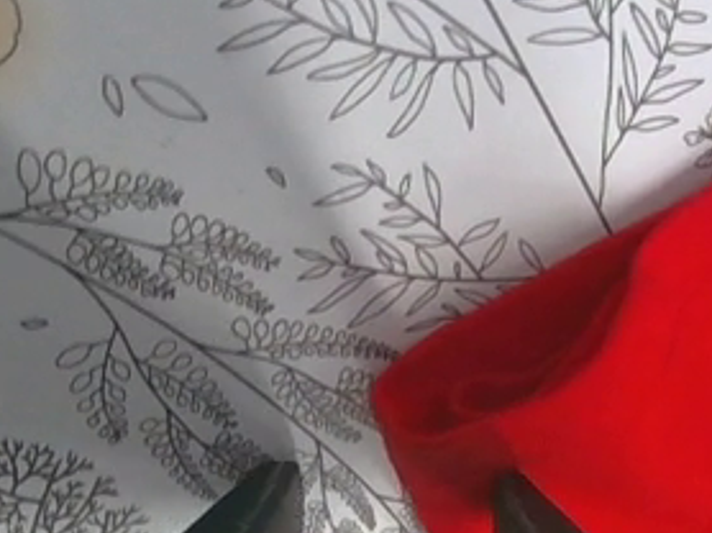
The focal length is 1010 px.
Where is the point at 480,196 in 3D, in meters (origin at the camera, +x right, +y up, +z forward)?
(0.017, 0.009, 0.137)

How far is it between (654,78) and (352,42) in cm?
4.3

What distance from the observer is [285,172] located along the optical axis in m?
0.126

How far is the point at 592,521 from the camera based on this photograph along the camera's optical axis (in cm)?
16.1

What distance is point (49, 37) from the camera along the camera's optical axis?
0.111 m

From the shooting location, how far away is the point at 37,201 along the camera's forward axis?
0.118 m

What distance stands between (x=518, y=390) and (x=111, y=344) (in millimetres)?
57

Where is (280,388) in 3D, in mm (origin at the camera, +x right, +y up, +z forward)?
(-11, -17, 141)

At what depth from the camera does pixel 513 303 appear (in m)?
0.144

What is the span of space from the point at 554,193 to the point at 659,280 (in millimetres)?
20

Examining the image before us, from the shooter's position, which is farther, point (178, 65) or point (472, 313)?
point (472, 313)

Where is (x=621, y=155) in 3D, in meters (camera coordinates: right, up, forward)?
(0.037, 0.015, 0.141)

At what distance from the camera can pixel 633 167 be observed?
143 mm

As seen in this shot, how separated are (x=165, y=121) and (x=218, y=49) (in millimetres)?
10

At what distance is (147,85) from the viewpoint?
0.116m

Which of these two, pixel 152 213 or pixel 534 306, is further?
pixel 534 306

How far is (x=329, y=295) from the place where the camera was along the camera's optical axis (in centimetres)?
13.7

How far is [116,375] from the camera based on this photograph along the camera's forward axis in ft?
0.434

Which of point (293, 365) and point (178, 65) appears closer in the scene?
point (178, 65)

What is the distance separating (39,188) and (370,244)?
4.2 centimetres

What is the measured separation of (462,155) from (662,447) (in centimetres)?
6.0
